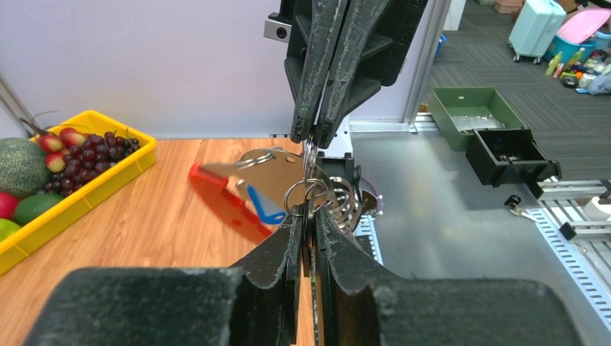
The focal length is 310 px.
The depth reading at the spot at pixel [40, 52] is 69.4 cm.
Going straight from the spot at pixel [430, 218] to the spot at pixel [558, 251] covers 24.1 cm.
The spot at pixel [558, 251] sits 59.1 cm from the camera.
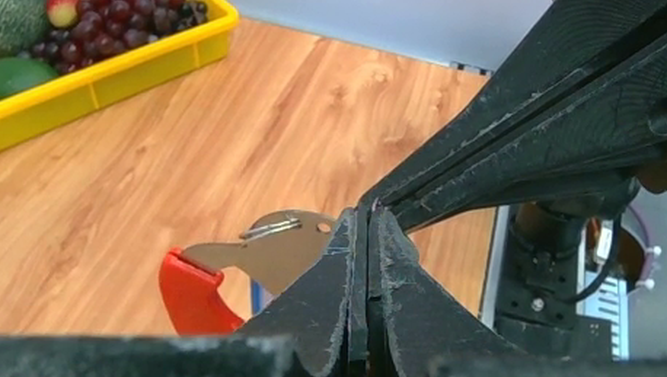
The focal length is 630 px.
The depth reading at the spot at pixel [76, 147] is 66.3 cm.
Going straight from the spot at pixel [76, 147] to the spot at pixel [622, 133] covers 62.6 cm.
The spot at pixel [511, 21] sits 79.0 cm from the camera.
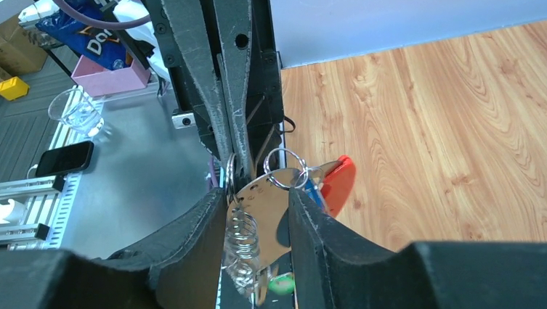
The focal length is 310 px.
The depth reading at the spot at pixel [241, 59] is 16.4 cm.
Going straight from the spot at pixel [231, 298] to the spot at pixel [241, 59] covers 43.0 cm.
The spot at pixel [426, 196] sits 51.4 cm from the camera.
